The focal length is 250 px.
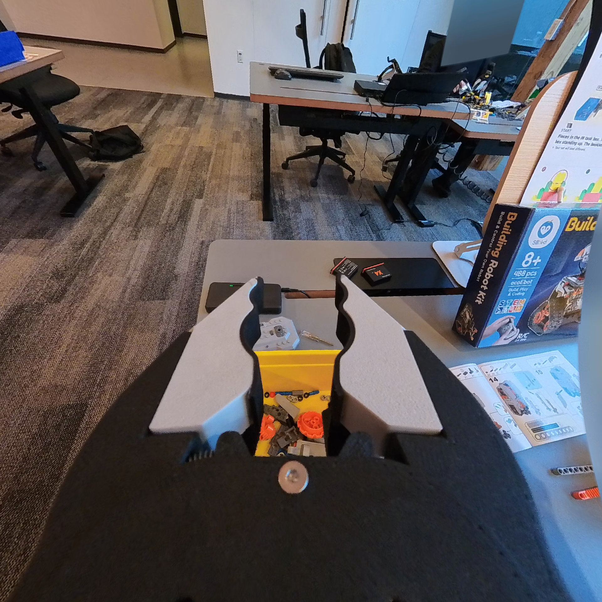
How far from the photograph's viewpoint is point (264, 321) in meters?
0.438

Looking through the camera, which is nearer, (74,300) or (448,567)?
(448,567)

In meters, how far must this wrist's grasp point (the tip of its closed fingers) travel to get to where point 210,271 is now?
0.394

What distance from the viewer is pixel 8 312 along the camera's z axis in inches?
46.40

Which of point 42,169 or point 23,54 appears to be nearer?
point 23,54

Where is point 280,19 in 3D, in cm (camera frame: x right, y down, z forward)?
(-25.0, -342.4, 307.4)

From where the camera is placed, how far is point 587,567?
28.0cm

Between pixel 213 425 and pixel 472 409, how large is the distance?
6.7 centimetres

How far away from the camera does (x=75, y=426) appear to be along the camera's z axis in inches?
36.23

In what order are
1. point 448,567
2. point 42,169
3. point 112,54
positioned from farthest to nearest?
point 112,54 → point 42,169 → point 448,567

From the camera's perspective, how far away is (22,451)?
2.817 feet

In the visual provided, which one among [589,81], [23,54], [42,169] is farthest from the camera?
[42,169]

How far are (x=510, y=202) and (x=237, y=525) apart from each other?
0.535 metres

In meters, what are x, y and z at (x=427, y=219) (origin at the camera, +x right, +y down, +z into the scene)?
(1.049, -0.675, 2.089)

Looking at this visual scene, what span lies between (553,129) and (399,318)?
34.5 cm

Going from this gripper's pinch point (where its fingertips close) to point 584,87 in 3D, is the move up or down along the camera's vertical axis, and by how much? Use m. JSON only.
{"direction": "up", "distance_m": 0.265}

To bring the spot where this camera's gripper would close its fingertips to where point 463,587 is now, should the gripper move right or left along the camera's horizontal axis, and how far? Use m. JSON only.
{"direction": "right", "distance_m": 0.025}

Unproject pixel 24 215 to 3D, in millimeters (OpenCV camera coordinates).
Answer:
(-1761, -547, 1612)

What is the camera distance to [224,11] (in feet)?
9.732

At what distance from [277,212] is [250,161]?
879 mm

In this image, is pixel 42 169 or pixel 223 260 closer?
pixel 223 260

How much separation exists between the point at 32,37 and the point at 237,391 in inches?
324.33

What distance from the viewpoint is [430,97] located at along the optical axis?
1338 millimetres

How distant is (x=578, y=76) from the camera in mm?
325

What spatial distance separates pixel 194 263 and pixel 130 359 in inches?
24.91

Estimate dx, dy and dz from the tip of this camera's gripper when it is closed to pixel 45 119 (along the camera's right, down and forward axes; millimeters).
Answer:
(-1463, -1024, 1296)

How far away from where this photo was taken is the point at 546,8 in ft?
9.268
